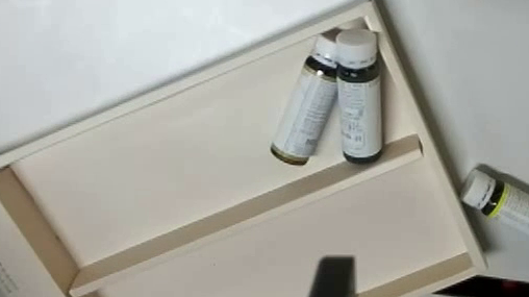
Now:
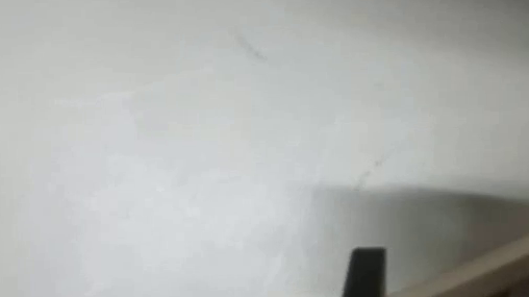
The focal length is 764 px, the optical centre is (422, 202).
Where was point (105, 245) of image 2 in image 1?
[126, 13]
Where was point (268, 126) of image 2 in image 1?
out of view
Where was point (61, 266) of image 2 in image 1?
[105, 22]
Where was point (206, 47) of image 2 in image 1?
out of view
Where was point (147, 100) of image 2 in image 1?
out of view
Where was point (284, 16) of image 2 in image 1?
out of view
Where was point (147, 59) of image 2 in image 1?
out of view
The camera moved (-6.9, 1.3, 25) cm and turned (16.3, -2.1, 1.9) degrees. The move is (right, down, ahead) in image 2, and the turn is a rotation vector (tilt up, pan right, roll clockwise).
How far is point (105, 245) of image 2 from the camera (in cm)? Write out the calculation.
In image 1: (126, 13)
Lens distortion: small
Corrected for the turn = (126, 13) rotated by (-16.3, 2.1, -1.9) degrees = (163, 244)
Disparity in x = 163 - 105 = 58 px
Pixels from centre = 163 - 422 = -259 px
Depth = (focal length · move right - pixels from centre · move ahead) / disparity = (764 · (-6.9) - (-259) · 25) / 58 = (-5271.6 - (-6475)) / 58 = 1203.4 / 58 = 20.7 cm
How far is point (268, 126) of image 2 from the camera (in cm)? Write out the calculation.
In image 1: out of view, so can't triangulate
Estimated depth ≈ 20.4 cm
